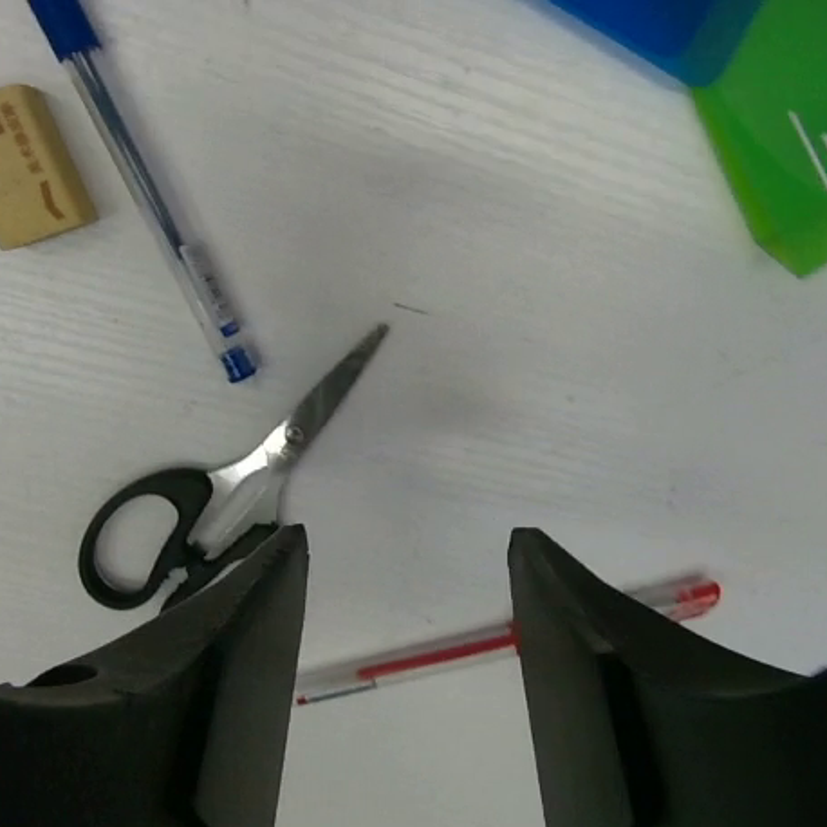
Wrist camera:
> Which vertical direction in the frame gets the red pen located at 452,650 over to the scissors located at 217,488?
up
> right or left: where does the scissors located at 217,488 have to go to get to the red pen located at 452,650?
right
